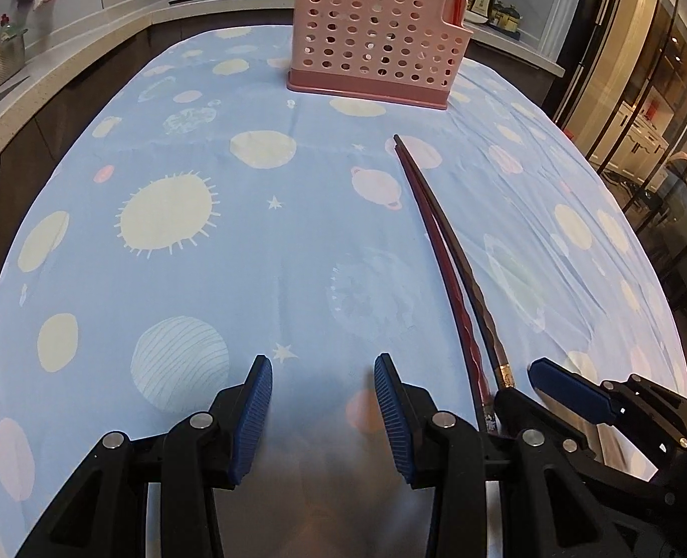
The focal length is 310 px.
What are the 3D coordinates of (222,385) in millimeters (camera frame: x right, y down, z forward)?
(-52, 46, 120)

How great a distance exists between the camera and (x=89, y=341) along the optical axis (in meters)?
0.115

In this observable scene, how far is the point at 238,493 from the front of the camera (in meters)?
0.097

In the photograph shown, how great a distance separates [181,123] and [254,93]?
8.3 centimetres

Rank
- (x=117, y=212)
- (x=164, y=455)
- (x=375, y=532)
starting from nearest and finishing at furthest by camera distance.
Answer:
(x=164, y=455)
(x=375, y=532)
(x=117, y=212)

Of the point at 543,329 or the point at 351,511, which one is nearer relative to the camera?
the point at 351,511

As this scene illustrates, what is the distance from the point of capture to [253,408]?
0.091 metres

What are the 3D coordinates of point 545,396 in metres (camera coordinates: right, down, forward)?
(0.116, 0.066, 0.139)

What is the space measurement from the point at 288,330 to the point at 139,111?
278mm

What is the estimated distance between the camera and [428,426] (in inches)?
2.96

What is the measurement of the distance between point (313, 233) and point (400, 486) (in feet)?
0.448

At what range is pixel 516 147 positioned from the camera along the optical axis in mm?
289

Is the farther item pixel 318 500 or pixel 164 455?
pixel 318 500

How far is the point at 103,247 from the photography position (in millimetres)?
144

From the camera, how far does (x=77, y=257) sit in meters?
0.137

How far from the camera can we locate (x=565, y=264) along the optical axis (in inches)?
7.85

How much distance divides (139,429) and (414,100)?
1.198ft
